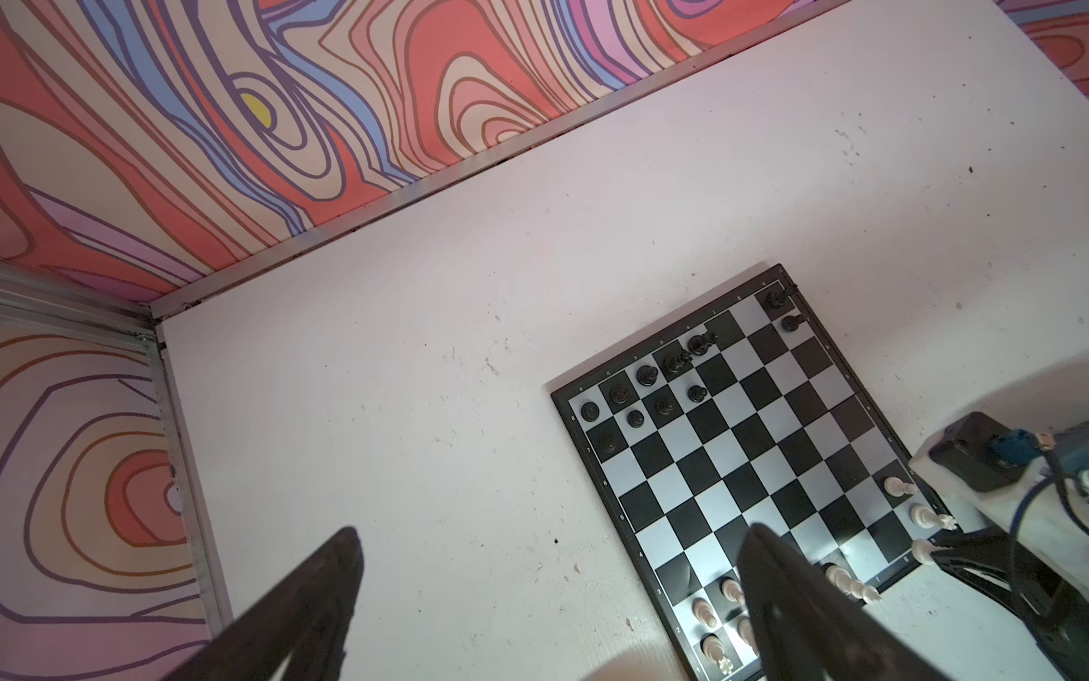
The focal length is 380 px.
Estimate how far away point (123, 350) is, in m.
0.430
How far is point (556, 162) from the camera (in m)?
0.461
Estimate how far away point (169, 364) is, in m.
0.411
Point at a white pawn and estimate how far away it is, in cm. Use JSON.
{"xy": [701, 608], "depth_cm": 32.9}
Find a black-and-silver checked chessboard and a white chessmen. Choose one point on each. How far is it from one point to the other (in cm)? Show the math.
Black-and-silver checked chessboard: at (784, 452), depth ~ 36.6 cm
White chessmen: at (898, 488), depth ~ 35.0 cm
Difference across the image ~ 9.9 cm
Depth difference = 36.6 - 35.0 = 1.6 cm
Total distance = sqrt(difference across the image**2 + depth difference**2) = sqrt(9.9**2 + 1.6**2) = 10.0 cm
